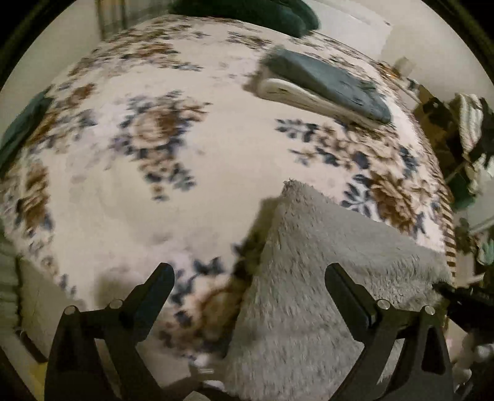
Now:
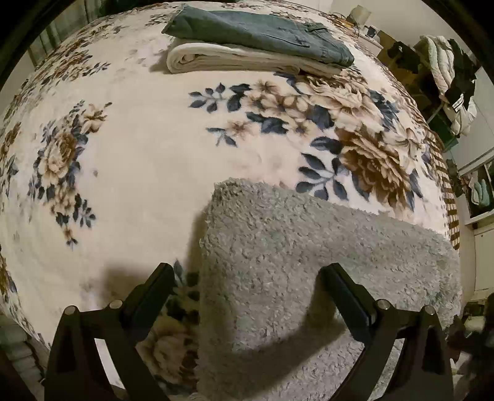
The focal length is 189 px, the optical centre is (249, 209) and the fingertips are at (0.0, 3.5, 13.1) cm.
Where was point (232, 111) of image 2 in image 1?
[306, 142]
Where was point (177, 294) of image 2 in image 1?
[246, 257]
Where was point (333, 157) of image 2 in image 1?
[365, 190]
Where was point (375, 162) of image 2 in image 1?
[393, 199]
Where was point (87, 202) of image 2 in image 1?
[188, 172]
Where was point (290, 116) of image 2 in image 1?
[342, 155]
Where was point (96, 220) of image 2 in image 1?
[195, 187]
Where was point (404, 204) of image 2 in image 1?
[410, 234]
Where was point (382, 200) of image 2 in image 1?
[394, 226]
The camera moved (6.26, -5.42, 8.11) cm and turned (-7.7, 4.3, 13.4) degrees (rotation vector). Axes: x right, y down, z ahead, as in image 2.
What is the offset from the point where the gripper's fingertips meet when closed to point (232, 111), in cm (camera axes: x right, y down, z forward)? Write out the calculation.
In image 1: (306, 142)
Lens distortion: too large to triangulate
Depth ≈ 21.0 cm
Right of the camera ≈ -2.1 cm
Down from the camera ≈ -12.1 cm
From the fingertips = (right, down, depth) - fingertips = (-2.1, -12.1, 21.0) - (0.0, 3.5, 13.1) = (-2.1, -15.6, 7.9) cm
Is that point where the fingertips would close? no
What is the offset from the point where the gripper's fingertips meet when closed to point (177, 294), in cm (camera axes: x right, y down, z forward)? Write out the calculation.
In image 1: (246, 257)
Lens distortion: too large to triangulate
Depth ≈ 16.7 cm
Right of the camera ≈ -7.3 cm
Down from the camera ≈ 8.6 cm
From the fingertips = (right, down, depth) - fingertips = (-7.3, 8.6, 16.7) - (0.0, 3.5, 13.1) = (-7.3, 5.1, 3.6) cm
Is that point where the fingertips would close? no
